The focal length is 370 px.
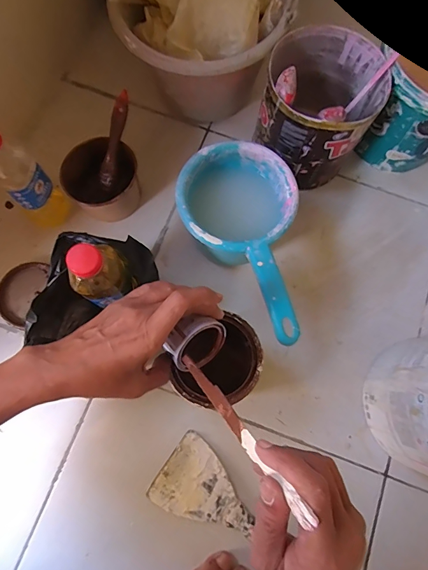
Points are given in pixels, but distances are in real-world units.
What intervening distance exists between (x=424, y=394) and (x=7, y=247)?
0.58 meters

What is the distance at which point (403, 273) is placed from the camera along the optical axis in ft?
1.85

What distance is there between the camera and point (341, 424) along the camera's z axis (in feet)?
1.66

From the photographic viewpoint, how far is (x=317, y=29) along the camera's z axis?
477 millimetres

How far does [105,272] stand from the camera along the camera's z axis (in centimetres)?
38.4

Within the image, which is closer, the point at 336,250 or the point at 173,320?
the point at 173,320

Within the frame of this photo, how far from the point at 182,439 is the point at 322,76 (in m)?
0.55

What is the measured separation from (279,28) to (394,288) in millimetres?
384

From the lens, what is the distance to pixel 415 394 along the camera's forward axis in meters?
0.39

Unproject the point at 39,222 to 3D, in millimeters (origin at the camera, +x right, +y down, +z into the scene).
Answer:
(-260, -94, 556)

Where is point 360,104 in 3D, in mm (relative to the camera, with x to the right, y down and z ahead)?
(204, -252, 520)

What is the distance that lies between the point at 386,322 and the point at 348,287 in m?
0.07

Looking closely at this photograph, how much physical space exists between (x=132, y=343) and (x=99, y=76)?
546 millimetres

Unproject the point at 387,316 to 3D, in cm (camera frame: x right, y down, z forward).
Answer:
(25.2, 4.6, 54.2)

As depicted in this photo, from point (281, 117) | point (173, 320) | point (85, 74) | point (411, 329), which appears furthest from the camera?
point (85, 74)

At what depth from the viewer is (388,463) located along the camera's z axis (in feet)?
1.63

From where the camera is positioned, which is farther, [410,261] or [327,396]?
[410,261]

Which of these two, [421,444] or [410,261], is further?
[410,261]

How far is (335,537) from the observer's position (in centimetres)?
20.9

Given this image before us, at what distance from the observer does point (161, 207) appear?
0.57 metres

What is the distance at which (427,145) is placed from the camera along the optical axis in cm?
52.8

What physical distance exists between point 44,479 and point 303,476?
399mm

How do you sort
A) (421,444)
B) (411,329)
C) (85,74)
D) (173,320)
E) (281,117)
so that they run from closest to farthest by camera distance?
(173,320) < (421,444) < (281,117) < (411,329) < (85,74)
